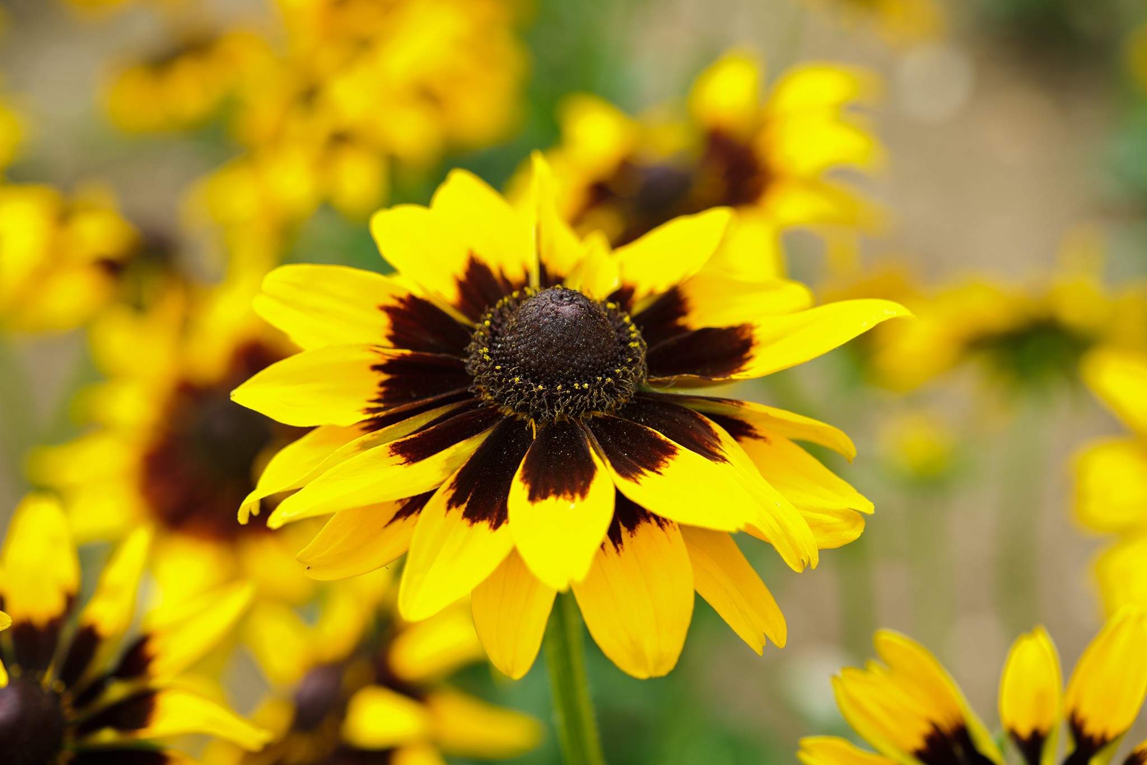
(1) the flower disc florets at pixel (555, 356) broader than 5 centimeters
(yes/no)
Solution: no
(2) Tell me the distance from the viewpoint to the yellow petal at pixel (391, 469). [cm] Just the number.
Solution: 19.1
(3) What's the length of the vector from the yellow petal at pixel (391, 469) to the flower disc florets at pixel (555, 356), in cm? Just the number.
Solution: 2.6
